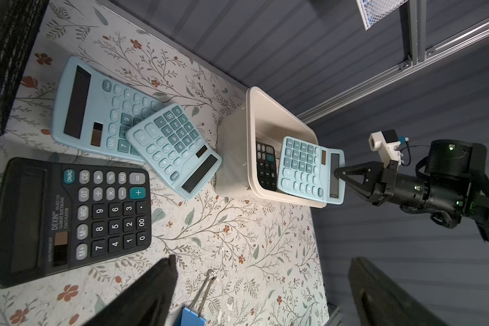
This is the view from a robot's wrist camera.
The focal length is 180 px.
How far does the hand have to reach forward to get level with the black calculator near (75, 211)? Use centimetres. 11.1 cm
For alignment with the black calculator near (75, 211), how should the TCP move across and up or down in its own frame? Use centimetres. 22.5 cm to the left, 6.1 cm down
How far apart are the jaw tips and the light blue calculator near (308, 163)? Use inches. 12.5 in
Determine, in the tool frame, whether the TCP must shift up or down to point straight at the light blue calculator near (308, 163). down
